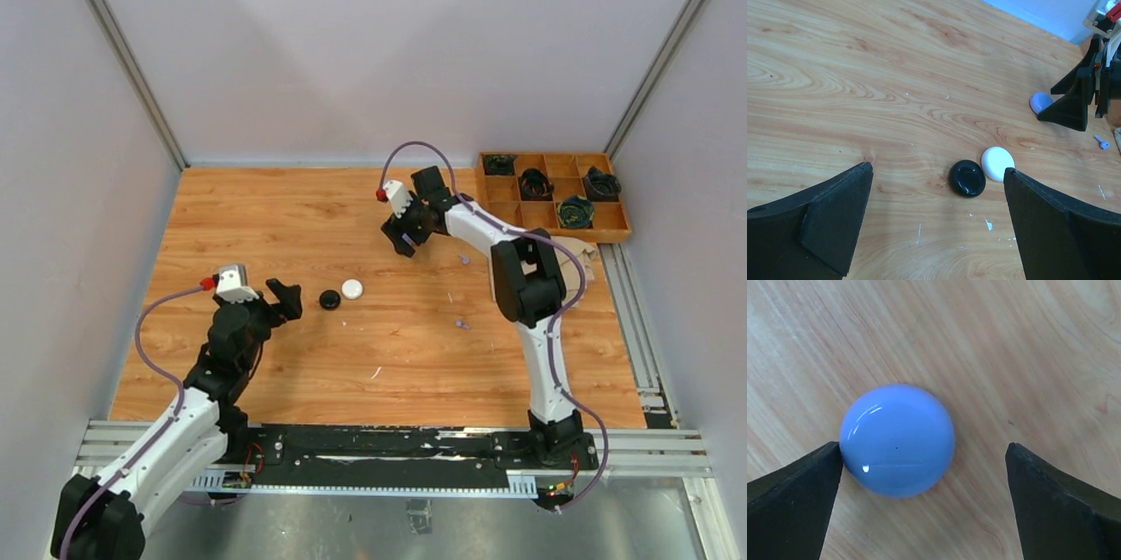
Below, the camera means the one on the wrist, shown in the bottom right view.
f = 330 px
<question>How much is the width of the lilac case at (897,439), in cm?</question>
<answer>Close to 5 cm.</answer>
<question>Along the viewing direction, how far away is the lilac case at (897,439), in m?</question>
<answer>The camera is 0.14 m from the lilac case at (897,439).</answer>
